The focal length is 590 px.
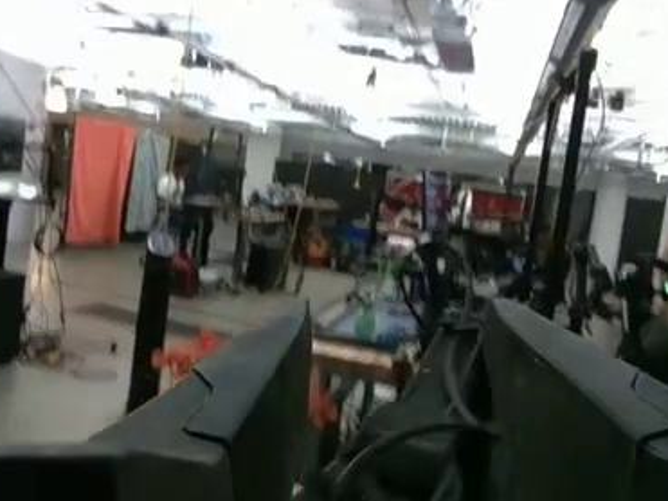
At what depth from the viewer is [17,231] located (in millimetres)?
4174

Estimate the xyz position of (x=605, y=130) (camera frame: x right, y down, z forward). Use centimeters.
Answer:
(241.6, -106.4, 505.0)

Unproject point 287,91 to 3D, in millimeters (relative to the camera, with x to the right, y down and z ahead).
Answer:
(-448, -1541, 5590)

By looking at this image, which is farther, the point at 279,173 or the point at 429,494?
the point at 279,173

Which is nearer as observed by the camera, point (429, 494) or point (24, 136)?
point (429, 494)

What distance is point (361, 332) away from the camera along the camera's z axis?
2.120 metres

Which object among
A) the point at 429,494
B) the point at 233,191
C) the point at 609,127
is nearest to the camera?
the point at 429,494

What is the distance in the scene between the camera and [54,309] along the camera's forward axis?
4.200 meters

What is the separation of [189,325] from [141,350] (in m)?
2.119

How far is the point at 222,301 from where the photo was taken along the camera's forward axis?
5.815 metres

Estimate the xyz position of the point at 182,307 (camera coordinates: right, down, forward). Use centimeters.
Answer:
(-137.9, 51.4, 540.6)

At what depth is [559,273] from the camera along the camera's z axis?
1.827 m

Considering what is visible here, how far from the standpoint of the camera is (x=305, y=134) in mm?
5976

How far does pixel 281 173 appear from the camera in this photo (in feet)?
19.881

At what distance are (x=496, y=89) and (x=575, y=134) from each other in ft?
12.850

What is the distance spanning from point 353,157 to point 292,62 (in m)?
1.115

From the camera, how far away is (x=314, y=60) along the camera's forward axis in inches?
217.49

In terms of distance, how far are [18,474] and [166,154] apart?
19.970 feet

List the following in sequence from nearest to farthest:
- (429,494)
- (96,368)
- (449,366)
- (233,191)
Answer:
1. (429,494)
2. (449,366)
3. (96,368)
4. (233,191)

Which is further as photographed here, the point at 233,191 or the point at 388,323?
the point at 233,191

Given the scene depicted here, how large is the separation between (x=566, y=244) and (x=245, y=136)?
4690 mm

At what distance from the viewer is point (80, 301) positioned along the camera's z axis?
5122mm

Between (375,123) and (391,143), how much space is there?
25.7cm
